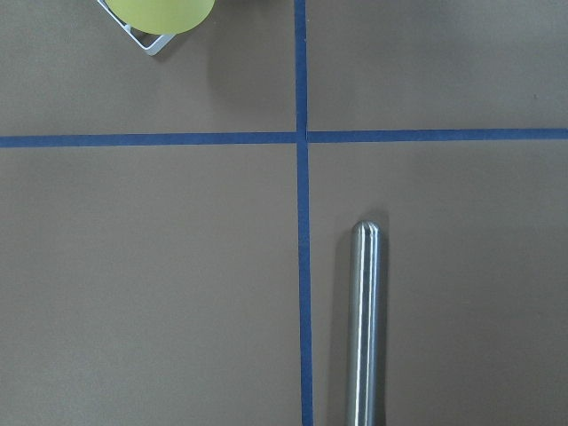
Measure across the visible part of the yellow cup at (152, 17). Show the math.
Actual size ≈ 5.5 cm
Edges: (118, 17), (205, 17)
Size in pixels = 205 - 118 = 87 px
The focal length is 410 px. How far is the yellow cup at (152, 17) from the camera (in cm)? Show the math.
Depth = focal length * actual size / size in pixels = 410 * 5.5 / 87 = 25.9 cm
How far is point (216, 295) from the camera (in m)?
0.355
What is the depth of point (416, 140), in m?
0.357
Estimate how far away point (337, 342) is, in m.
0.357
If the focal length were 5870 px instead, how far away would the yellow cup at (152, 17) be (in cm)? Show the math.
Depth = focal length * actual size / size in pixels = 5870 * 5.5 / 87 = 371.1 cm
